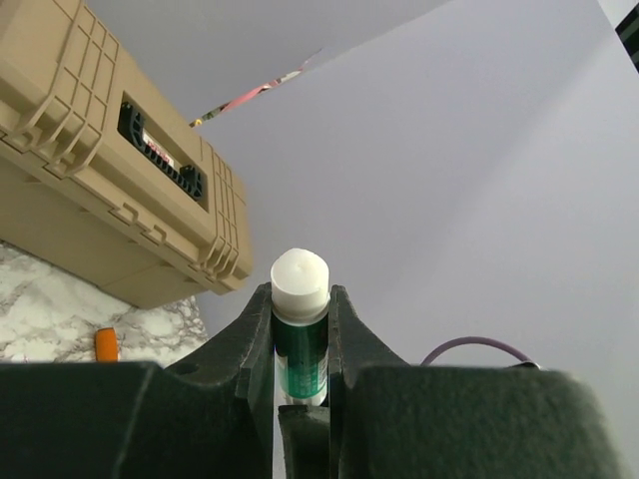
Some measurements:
lens-to-point <24, 74> distance	32.9 centimeters.
Euclidean distance point <452, 103> to point <308, 234>	38.8 centimeters.
point <608, 365> depth from viewpoint	68.4 centimeters.
depth to point <604, 365>	68.5 centimeters.
